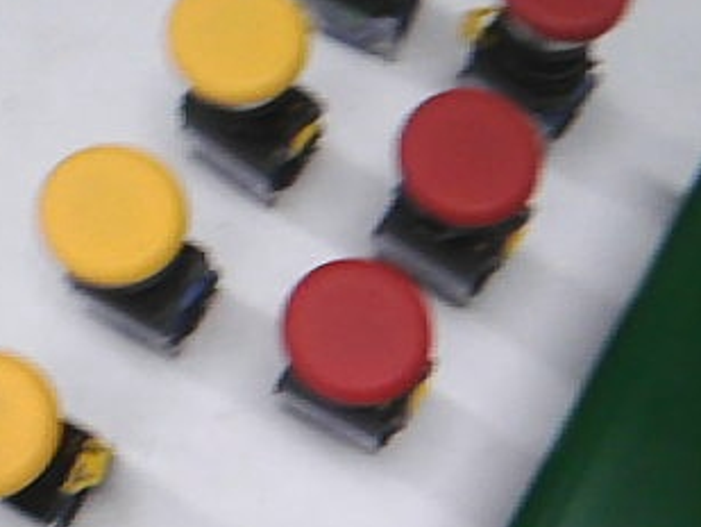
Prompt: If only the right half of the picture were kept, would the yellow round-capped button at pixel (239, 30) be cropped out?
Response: yes

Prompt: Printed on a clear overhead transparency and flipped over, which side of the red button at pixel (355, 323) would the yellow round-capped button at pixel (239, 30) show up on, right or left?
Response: right

